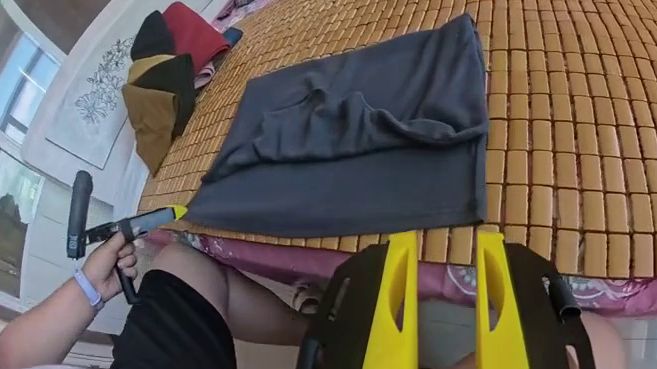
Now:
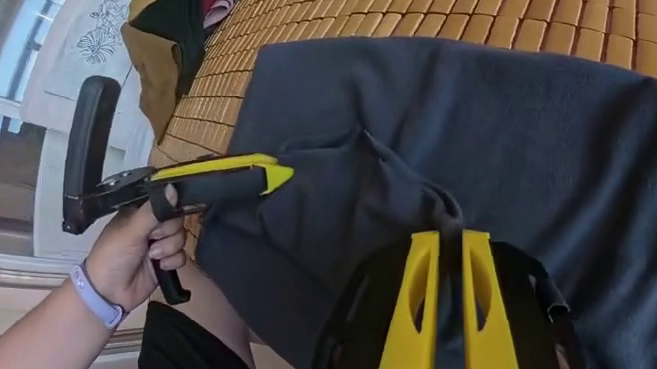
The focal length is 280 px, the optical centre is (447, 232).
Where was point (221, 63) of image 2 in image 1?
[211, 108]
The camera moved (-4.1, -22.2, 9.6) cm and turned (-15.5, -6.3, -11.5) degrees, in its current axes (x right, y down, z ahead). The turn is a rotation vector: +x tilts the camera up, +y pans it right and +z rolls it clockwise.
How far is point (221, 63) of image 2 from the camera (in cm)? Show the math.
In image 1: (211, 108)
Lens distortion: too large to triangulate
Depth ≈ 30.6 cm
